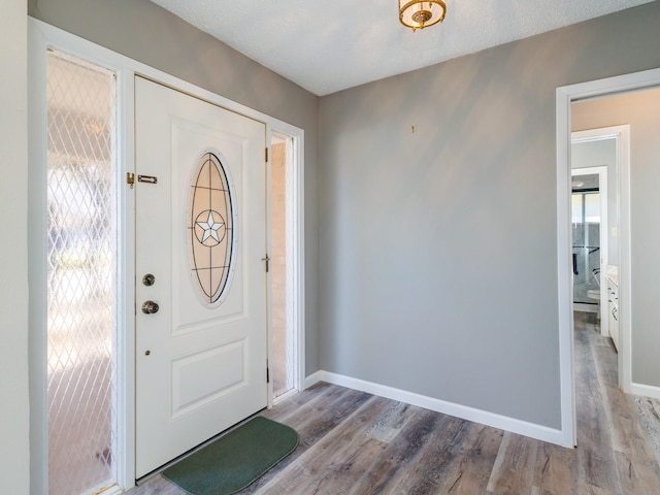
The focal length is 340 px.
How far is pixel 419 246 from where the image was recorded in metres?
2.71

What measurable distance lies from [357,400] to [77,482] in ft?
6.17

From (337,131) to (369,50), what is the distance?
83cm

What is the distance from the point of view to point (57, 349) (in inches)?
62.7

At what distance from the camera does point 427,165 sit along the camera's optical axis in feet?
8.71

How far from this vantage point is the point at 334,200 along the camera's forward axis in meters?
3.16

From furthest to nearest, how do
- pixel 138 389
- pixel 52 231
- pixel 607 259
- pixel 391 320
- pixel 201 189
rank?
pixel 607 259 > pixel 391 320 > pixel 201 189 > pixel 138 389 > pixel 52 231

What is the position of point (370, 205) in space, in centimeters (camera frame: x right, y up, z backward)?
(36, 36, -295)

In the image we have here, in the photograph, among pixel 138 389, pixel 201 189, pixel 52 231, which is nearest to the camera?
pixel 52 231

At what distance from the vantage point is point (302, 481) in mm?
1896

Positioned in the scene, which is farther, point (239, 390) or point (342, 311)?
point (342, 311)

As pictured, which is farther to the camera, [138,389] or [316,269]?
[316,269]

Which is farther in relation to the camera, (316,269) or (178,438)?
(316,269)

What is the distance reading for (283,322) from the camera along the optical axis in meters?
3.04

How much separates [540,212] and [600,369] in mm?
2258

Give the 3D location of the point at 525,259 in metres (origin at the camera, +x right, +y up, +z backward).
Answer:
(1.33, -0.08, -2.30)

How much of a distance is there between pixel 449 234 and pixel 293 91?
1.79 metres

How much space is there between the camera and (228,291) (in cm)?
237

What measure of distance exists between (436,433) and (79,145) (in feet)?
9.02

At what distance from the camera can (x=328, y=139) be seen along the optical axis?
10.5 ft

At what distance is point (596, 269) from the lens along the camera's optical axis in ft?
20.1

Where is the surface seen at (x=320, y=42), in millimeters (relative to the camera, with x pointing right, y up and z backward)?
(-67, 1397, -2311)

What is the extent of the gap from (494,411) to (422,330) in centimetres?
73
